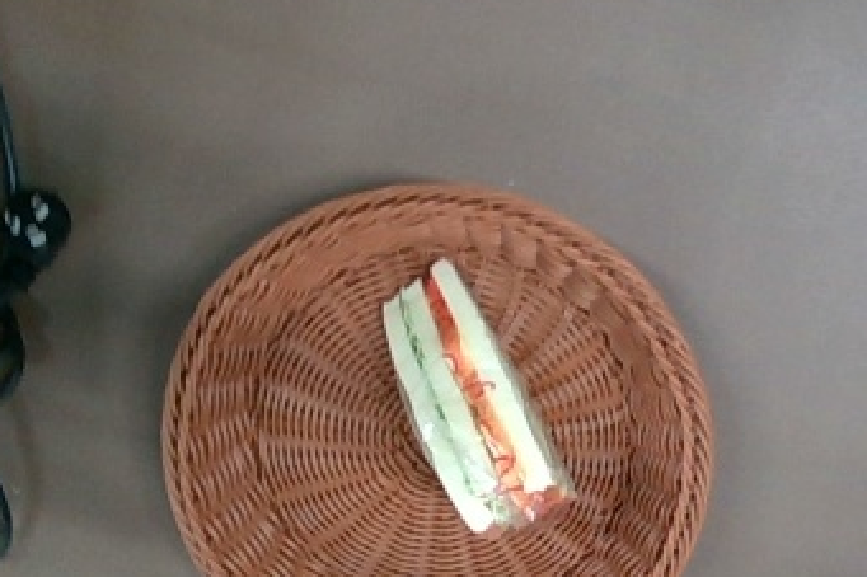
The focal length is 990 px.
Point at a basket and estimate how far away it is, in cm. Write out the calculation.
Position in the image: (301, 496)
Endpoints: (161, 443), (710, 443)
Apparent size = 710 - 161 = 549 px
Physical size: about 29.4 cm
Depth = focal length * physical size / apparent size = 990 * 29.4 / 549 = 53.0 cm
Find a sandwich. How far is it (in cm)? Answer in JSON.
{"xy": [471, 397], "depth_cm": 47.5}
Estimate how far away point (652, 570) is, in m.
0.54
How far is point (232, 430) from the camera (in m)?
0.56
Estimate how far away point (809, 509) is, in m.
0.59
